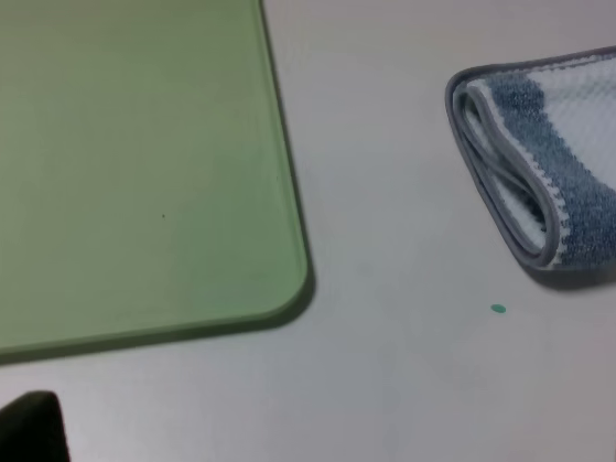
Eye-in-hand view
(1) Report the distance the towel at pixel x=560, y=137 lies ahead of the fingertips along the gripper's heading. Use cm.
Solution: Counting only the direction the gripper points, the towel is ahead of the jaw tips by 33.4 cm.
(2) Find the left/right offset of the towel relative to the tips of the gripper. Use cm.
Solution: The lateral offset of the towel from the gripper fingertips is 15.7 cm right.
